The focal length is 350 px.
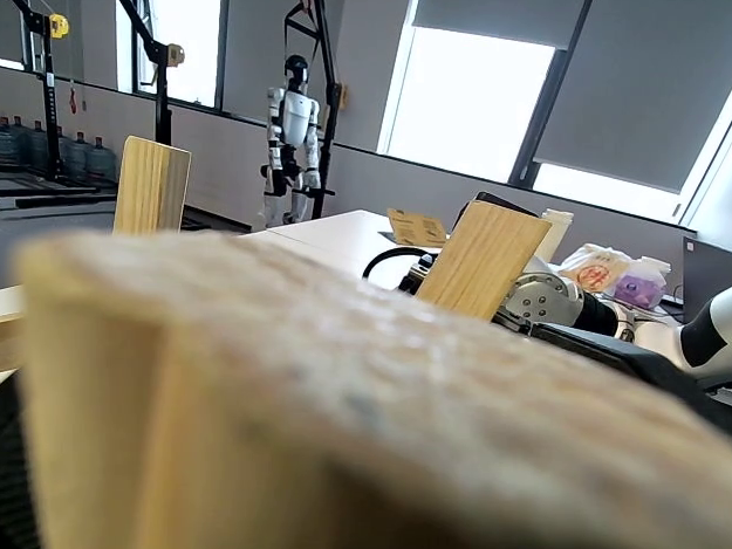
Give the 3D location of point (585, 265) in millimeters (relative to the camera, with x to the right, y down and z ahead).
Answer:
(630, -25, 1027)

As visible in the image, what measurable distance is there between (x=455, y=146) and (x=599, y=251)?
1.751 meters

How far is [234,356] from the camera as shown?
0.303ft

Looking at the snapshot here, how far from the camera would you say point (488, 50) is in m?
2.384

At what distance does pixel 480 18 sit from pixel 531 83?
1.646ft

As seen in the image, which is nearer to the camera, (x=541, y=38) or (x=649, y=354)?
(x=649, y=354)

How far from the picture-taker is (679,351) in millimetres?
338

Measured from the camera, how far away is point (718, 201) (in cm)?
206.7

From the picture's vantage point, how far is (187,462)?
0.089 m

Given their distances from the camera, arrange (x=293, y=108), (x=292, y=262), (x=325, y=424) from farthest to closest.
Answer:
(x=293, y=108) > (x=292, y=262) > (x=325, y=424)

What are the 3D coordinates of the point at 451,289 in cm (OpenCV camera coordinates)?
(3.6, 0.7, 14.8)

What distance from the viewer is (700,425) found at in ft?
0.350

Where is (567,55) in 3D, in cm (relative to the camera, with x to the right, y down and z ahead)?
(120.0, -129.9, 221.3)

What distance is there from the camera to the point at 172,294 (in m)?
0.099

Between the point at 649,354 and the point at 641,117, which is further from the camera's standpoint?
the point at 641,117

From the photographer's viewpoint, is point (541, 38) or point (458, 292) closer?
point (458, 292)

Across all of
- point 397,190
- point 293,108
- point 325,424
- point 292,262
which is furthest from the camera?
point 397,190

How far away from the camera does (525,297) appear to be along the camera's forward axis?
0.296 m

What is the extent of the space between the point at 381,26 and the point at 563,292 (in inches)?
107.87

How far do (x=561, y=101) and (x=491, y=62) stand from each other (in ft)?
1.672

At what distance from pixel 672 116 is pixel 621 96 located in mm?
308

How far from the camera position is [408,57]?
8.341ft

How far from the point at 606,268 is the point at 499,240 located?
1.065 meters
